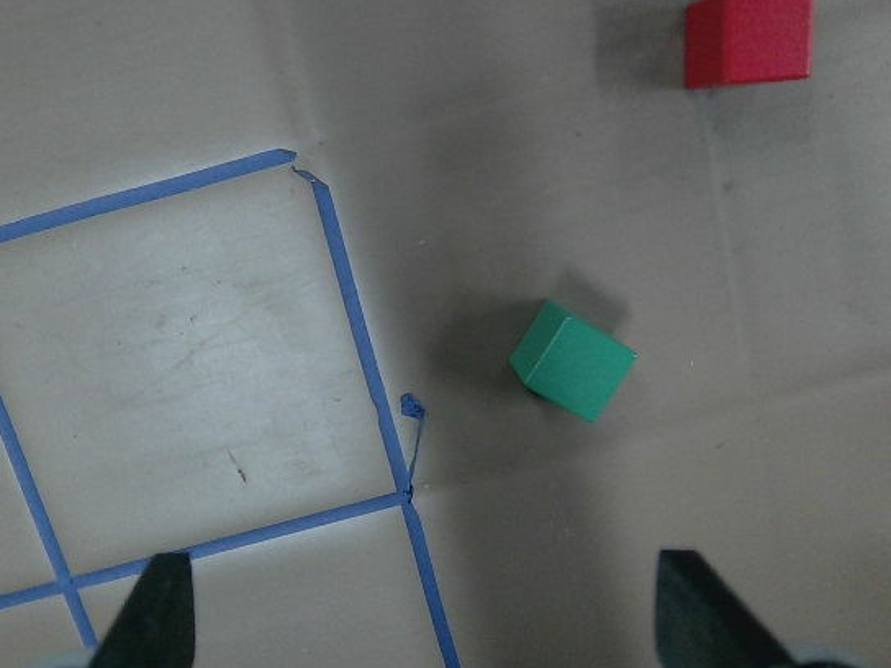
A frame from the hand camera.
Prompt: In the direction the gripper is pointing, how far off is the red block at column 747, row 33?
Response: 11 inches

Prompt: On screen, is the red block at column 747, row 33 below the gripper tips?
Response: no

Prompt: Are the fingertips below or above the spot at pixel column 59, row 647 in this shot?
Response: above

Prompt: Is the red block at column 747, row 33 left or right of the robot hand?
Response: right

